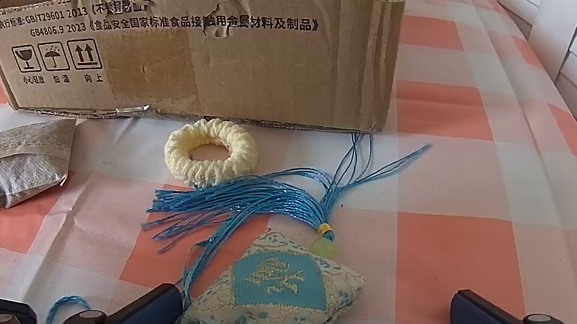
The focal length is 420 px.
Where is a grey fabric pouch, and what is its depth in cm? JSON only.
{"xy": [23, 161], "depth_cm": 17.4}
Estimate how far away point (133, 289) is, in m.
0.153
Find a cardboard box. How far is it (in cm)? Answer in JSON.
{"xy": [296, 53], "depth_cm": 18.4}
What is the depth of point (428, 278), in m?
0.161
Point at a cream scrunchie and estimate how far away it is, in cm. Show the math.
Position in the image: (215, 131)
Opposite edges: (167, 166), (251, 137)
Size in pixels = √((251 − 167)² + (166 − 137)²) = 89 px
Actual size ≈ 4.3 cm
Depth = focal length × actual size ÷ size in pixels = 420 × 4.3 ÷ 89 = 20.3 cm
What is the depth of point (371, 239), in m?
0.175
